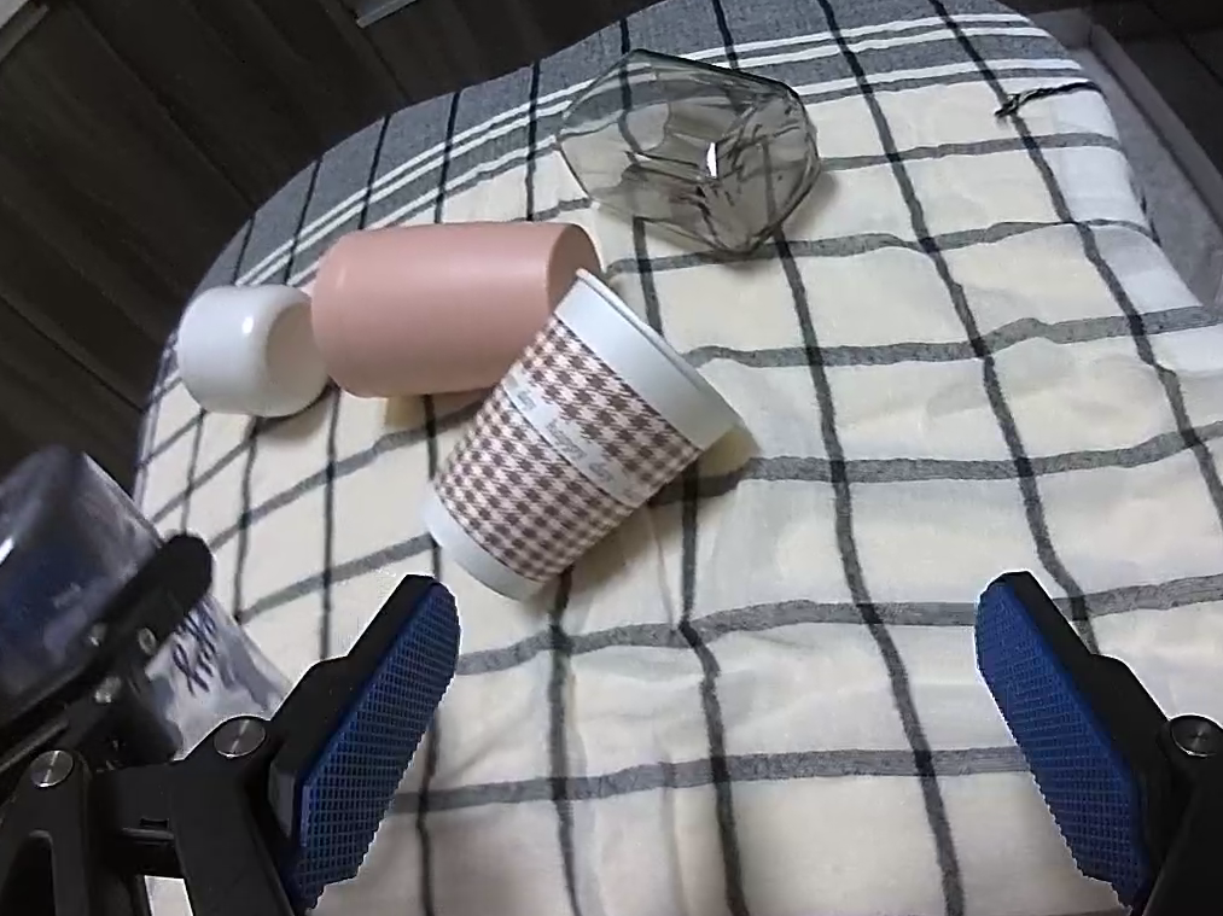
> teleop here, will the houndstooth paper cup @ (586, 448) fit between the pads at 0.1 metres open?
Yes
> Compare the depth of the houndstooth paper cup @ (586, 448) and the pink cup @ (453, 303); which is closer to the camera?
The houndstooth paper cup
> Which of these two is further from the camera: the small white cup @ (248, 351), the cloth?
The small white cup
